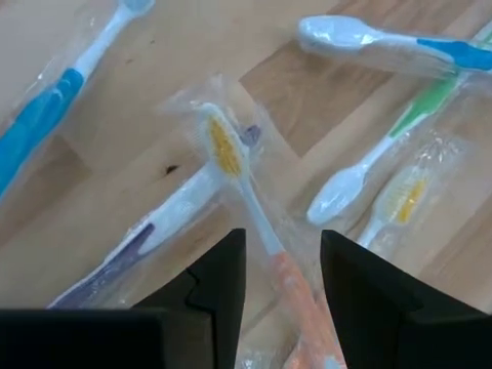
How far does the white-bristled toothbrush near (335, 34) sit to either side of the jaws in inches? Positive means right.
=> 1.0
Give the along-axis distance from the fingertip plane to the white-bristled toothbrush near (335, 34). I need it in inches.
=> 2.6
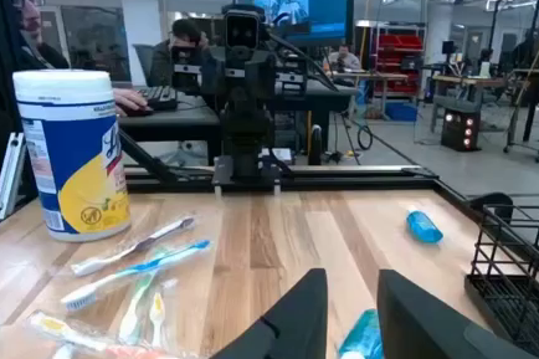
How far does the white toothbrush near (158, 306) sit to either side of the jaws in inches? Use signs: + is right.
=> -6.7
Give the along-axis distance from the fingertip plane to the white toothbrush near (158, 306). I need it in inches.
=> 10.0
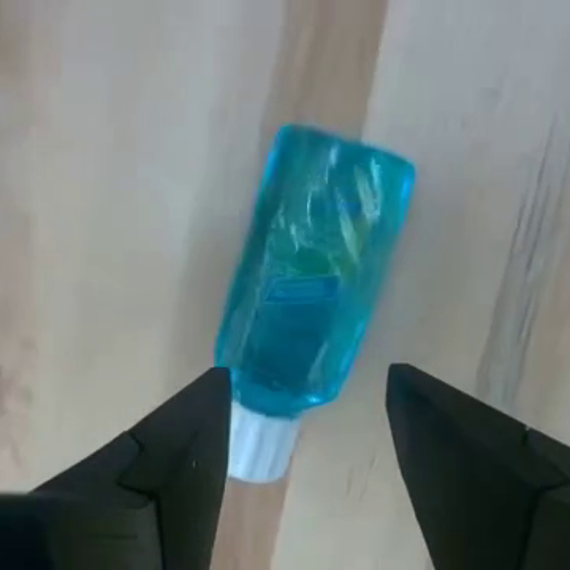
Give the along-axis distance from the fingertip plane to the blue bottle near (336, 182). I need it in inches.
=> 1.1
